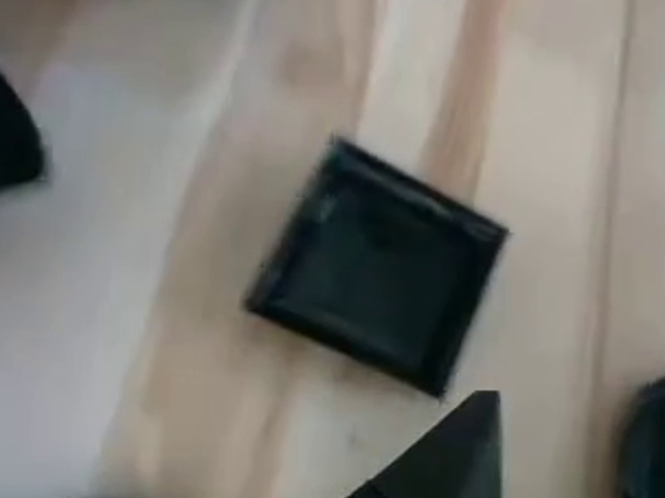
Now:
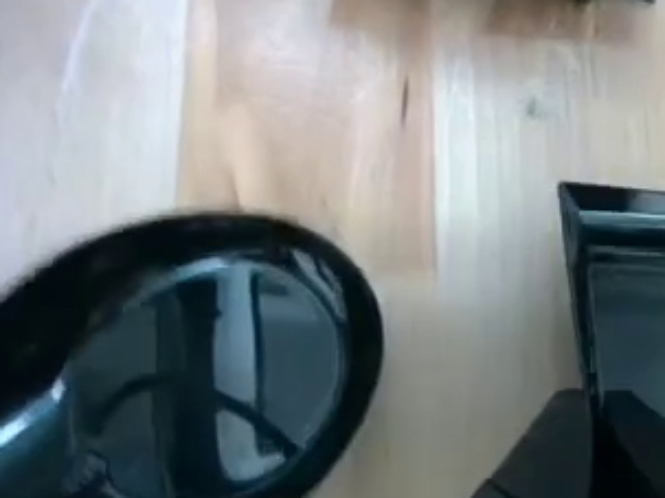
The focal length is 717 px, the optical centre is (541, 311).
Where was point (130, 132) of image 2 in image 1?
[77, 419]
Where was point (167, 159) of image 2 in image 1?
[98, 442]
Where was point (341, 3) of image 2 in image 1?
[245, 345]
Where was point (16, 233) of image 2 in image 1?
out of view
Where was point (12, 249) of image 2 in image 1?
out of view
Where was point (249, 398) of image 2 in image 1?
out of view
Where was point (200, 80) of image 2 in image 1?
[135, 388]
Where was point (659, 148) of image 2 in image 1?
hidden
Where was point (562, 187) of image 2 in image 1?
out of view
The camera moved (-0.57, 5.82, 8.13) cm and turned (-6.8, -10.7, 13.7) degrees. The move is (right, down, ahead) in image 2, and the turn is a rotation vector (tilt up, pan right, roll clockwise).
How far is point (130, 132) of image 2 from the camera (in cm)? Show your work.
Same point in image 1: (77, 419)
Lens distortion: small
Without the rotation = (77, 419) rotated by (6.8, 10.7, -13.7) degrees = (277, 408)
Parallax in y = 408 − 132 = 276 px
Pixels from centre = 408 − 311 = 97 px
Depth = (focal length × move down − pixels from centre × move ahead) / parallax = (717 × 5.82 − 97 × 8.13) / 276 = (4172.94 − 788.61) / 276 = 3384.33 / 276 = 12.3 cm
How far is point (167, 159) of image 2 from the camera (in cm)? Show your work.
Same point in image 1: (98, 442)
Lens distortion: small
Without the rotation = (98, 442) rotated by (6.8, 10.7, -13.7) degrees = (300, 424)
Parallax in y = 424 − 159 = 265 px
Pixels from centre = 424 − 311 = 113 px
Depth = (focal length × move down − pixels from centre × move ahead) / parallax = (717 × 5.82 − 113 × 8.13) / 265 = (4172.94 − 918.69) / 265 = 3254.25 / 265 = 12.3 cm
